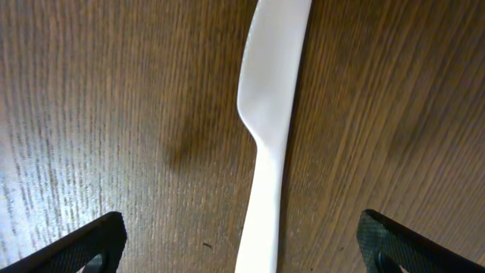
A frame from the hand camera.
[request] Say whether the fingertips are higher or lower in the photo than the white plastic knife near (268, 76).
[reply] lower
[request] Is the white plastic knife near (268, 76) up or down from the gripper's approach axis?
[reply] up
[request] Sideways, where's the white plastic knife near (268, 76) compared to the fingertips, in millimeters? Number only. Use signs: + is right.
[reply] 11
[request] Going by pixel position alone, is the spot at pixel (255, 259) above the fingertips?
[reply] no
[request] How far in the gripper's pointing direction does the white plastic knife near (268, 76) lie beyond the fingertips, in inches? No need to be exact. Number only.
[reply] 1
